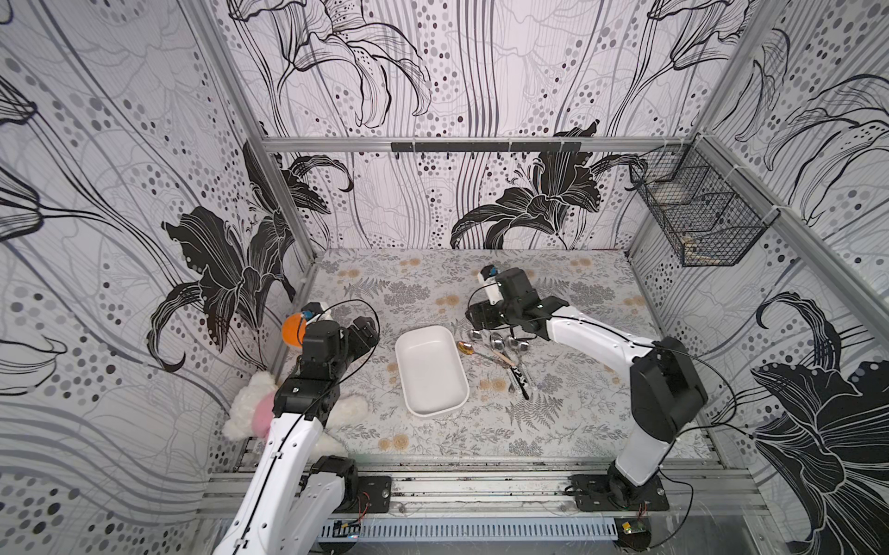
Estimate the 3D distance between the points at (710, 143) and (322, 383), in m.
1.059
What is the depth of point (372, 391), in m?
0.913
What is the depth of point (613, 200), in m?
1.117
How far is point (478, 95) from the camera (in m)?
0.861
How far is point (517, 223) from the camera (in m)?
1.182
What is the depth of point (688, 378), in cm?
49.0
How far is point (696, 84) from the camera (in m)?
0.845
